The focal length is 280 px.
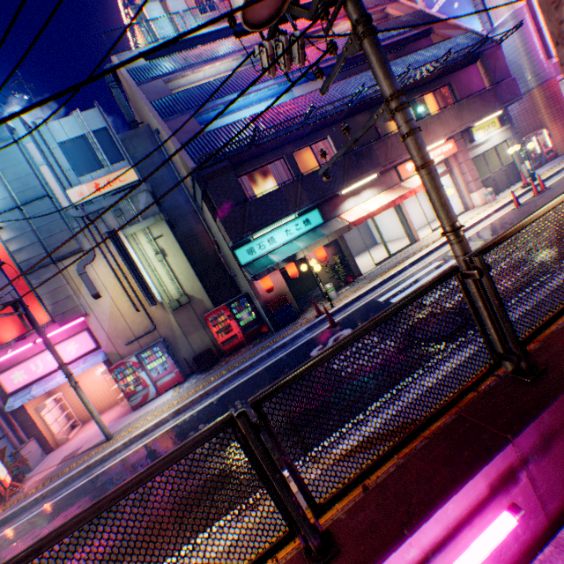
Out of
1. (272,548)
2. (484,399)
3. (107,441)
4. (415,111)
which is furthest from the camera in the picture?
(415,111)

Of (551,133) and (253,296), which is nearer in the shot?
(253,296)

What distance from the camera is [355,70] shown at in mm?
16188

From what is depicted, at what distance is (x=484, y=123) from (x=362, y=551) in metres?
20.5

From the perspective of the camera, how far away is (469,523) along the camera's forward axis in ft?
7.08

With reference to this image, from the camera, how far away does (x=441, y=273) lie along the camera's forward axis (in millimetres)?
2771

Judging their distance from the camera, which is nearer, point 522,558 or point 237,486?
point 522,558

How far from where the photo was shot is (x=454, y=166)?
1572 centimetres

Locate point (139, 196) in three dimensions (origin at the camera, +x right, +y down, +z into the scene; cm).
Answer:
(-652, -394, 1292)

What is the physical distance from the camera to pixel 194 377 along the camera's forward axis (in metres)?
12.3

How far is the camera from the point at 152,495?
613 centimetres

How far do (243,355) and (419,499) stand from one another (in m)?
9.90

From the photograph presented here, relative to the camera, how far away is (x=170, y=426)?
916 centimetres

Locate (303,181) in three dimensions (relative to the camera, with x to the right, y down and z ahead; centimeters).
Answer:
(91, -427, 1192)

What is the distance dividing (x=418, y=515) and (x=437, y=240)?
13.6 m

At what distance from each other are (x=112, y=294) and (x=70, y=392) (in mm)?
6110

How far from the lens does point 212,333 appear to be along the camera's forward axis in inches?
538

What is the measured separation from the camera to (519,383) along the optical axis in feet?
8.90

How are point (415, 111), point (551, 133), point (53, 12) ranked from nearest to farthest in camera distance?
point (53, 12) < point (415, 111) < point (551, 133)

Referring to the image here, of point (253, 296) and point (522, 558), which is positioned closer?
point (522, 558)

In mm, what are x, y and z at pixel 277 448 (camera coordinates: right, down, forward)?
(-39, 1351, 2281)

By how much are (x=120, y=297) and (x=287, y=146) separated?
33.8 ft

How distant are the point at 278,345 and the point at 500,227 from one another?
10075mm
